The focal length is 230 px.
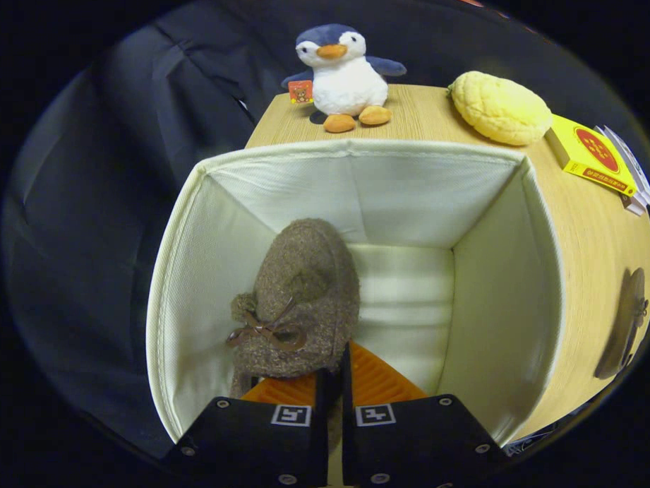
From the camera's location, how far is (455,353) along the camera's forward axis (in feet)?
0.565

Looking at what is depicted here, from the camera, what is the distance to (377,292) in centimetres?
23.8

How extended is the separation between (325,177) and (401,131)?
0.272m

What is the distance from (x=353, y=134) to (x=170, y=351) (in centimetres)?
39.4

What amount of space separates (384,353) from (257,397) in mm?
177

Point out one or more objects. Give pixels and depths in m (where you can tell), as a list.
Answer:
- shoe [301,299]
- open box [181,284]: 0.129 m
- table [590,242]

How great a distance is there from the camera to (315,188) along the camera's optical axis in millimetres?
156

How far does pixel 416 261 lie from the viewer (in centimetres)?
23.6

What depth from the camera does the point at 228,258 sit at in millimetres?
173

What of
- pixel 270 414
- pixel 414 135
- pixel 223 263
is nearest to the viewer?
pixel 270 414

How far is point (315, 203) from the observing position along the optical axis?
17.6 centimetres

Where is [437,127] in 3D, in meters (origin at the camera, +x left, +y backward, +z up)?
(-0.185, -0.308, 0.226)

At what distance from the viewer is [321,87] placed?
279 mm

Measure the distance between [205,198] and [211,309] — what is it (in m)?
0.093

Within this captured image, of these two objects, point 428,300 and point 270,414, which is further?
point 428,300

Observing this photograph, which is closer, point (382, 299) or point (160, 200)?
point (382, 299)

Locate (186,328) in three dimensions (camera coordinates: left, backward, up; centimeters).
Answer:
(9.5, -12.8, -6.4)

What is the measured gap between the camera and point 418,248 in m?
0.239
